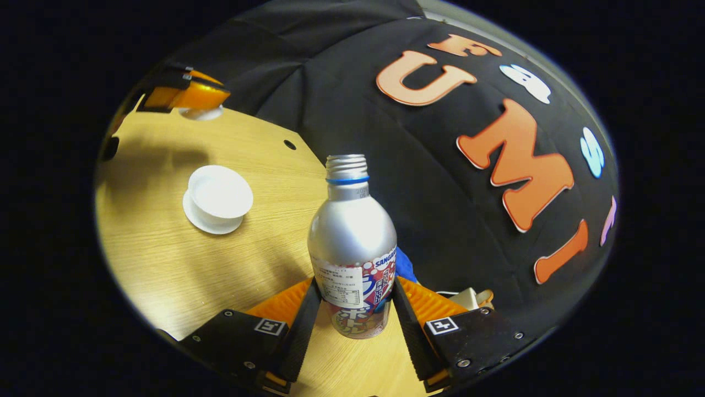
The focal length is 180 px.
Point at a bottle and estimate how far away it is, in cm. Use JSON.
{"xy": [352, 242], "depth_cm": 9.4}
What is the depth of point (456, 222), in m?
0.419
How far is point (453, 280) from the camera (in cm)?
44.5
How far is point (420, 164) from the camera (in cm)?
45.1
